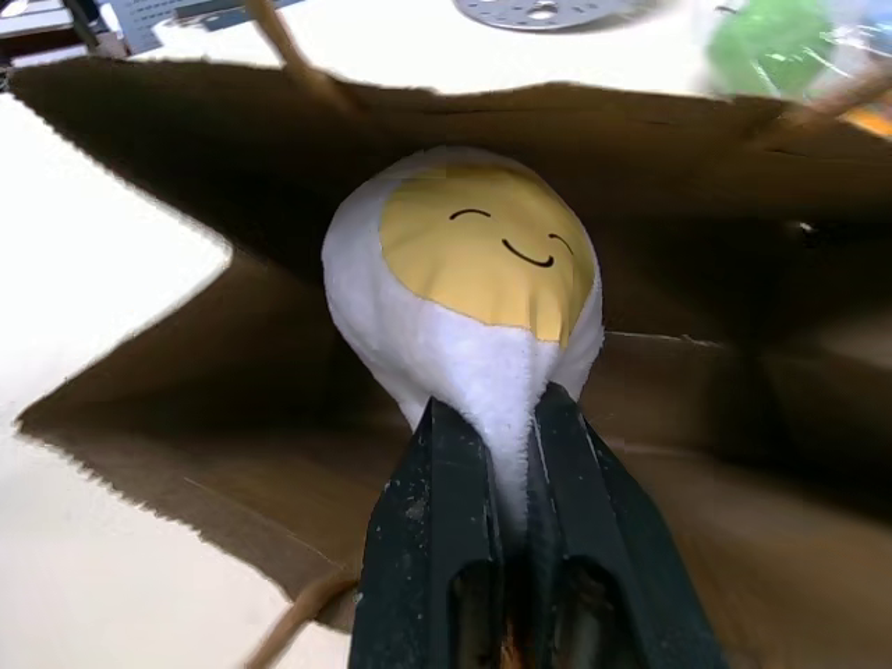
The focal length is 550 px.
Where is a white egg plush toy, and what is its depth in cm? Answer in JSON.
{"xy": [463, 278], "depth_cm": 8.2}
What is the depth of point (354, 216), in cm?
10.2
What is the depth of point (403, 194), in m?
0.099
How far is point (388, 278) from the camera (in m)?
0.089
